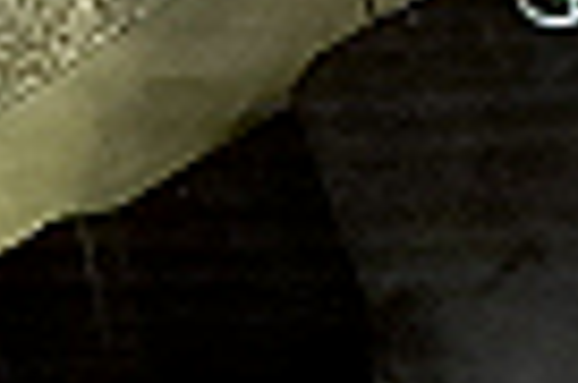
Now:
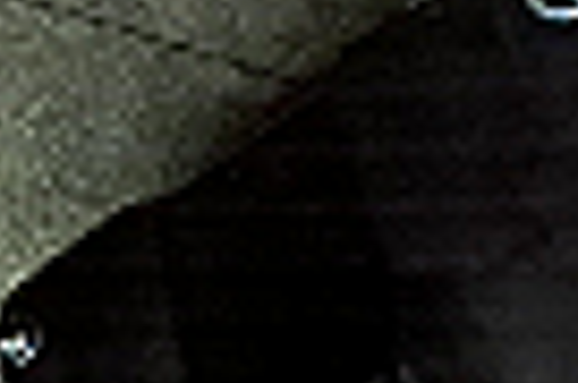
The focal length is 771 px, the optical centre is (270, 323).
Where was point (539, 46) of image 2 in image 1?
[530, 55]
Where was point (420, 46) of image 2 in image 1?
[400, 54]
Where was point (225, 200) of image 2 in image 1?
[175, 215]
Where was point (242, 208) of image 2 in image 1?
[194, 224]
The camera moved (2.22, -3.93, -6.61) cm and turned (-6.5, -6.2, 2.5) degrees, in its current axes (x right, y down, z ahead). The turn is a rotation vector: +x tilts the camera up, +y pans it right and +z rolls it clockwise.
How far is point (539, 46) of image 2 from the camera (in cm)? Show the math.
Same point in image 1: (530, 55)
Lens distortion: small
Corrected for the turn = (530, 55) rotated by (6.5, 6.2, -2.5) degrees = (628, -77)
Shift in y = -77 − 46 = -123 px
Pixels from centre = -77 − 323 = -400 px
Depth = (focal length × move down − pixels from centre × move ahead) ÷ shift = (771 × (-3.93) − (-400) × (-6.61)) ÷ (-123) = (-3030.03 − 2644) ÷ (-123) = -5674.03 ÷ (-123) = 46.1 cm
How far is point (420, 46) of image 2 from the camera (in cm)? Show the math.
Same point in image 1: (400, 54)
Lens distortion: small
Corrected for the turn = (400, 54) rotated by (6.5, 6.2, -2.5) degrees = (482, -65)
Shift in y = -65 − 46 = -111 px
Pixels from centre = -65 − 323 = -388 px
Depth = (focal length × move down − pixels from centre × move ahead) ÷ shift = (771 × (-3.93) − (-388) × (-6.61)) ÷ (-111) = (-3030.03 − 2564.68) ÷ (-111) = -5594.71 ÷ (-111) = 50.4 cm
